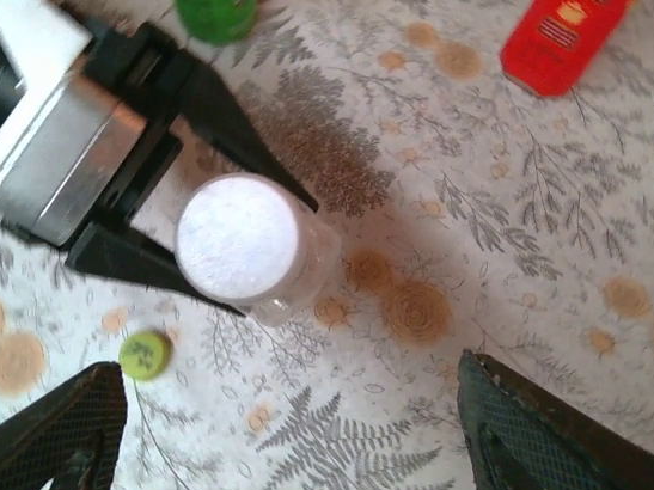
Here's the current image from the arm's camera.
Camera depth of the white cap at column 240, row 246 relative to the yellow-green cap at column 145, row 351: closer.
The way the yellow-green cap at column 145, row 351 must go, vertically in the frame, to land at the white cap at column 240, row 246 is up.
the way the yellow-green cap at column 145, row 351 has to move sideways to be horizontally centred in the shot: right.
